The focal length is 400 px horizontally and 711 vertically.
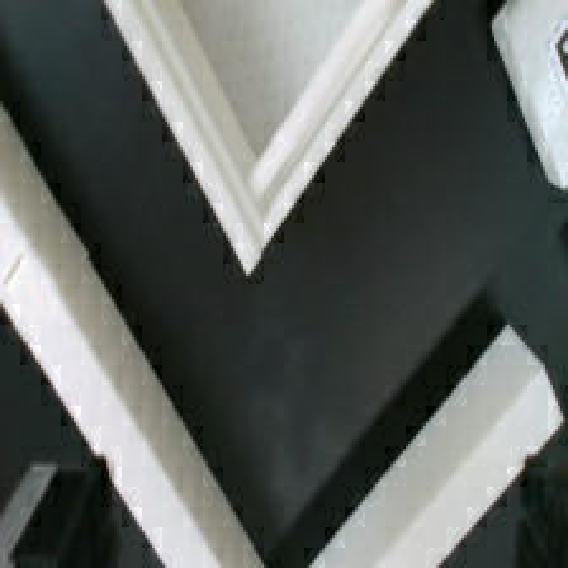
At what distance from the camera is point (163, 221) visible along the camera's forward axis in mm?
195

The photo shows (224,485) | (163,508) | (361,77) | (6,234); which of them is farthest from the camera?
(224,485)

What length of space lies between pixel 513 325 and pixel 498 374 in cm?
2.2

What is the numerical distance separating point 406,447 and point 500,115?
4.17 inches

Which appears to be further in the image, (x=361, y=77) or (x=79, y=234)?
(x=79, y=234)

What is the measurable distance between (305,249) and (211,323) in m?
0.052

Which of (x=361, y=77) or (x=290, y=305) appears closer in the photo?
(x=361, y=77)

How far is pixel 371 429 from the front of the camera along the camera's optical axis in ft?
0.713

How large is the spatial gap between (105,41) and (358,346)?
14.6 cm

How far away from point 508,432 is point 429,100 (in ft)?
0.307

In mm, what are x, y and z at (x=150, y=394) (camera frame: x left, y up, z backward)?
(68, -32, -198)

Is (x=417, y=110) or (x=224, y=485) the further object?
(x=224, y=485)

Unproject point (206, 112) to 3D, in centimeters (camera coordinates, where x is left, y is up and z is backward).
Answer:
(2.7, 3.1, -13.2)

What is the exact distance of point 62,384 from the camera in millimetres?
175

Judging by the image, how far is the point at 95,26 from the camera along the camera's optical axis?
0.179m

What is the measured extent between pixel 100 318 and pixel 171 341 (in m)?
0.034

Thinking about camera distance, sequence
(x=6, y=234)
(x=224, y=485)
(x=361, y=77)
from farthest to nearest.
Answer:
(x=224, y=485)
(x=6, y=234)
(x=361, y=77)

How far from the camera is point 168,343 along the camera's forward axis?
0.206 meters

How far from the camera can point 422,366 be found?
0.212 meters

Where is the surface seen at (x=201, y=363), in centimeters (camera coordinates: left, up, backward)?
(4.5, -2.5, -20.8)

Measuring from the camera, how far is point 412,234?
0.199 metres

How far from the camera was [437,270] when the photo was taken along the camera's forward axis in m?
0.203

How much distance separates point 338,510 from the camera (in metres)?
0.225
